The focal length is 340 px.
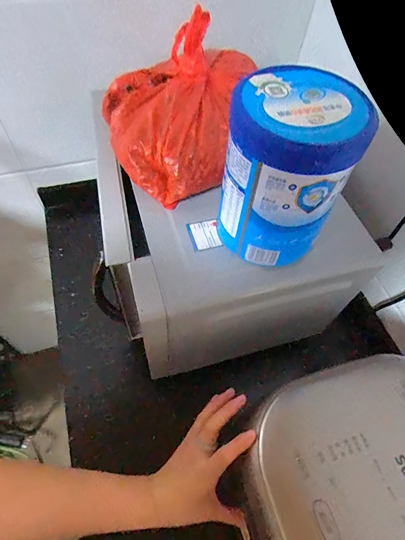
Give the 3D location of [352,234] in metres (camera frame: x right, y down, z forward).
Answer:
(0.181, -0.043, 0.416)

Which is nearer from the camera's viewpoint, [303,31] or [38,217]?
[303,31]

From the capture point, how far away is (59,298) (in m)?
0.694

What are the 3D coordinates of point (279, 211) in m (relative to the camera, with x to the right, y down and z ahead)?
(0.074, -0.057, 0.331)

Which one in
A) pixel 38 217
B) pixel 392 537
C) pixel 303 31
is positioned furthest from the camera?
pixel 38 217

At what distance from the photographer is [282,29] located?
0.634 metres

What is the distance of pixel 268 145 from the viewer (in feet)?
0.932

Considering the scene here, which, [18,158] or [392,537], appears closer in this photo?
[392,537]

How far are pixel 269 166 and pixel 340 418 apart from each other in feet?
0.907

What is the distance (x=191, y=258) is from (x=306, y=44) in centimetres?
53.5

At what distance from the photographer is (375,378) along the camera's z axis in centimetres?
40.3

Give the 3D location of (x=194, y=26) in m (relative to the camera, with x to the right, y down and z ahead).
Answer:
(-0.010, -0.305, 0.430)

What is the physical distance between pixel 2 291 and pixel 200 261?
88.0cm

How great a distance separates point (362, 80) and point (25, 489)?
86.4 centimetres

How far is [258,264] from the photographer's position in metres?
0.406

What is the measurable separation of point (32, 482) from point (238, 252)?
12.59 inches

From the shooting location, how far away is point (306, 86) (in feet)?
1.036

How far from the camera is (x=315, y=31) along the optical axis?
0.650 meters

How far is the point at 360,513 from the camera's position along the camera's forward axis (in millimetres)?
325

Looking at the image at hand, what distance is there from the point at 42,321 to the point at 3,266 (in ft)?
1.136

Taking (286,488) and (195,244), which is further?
(195,244)

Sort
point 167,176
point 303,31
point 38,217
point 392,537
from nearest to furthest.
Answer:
point 392,537 < point 167,176 < point 303,31 < point 38,217

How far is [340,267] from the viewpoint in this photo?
412 millimetres
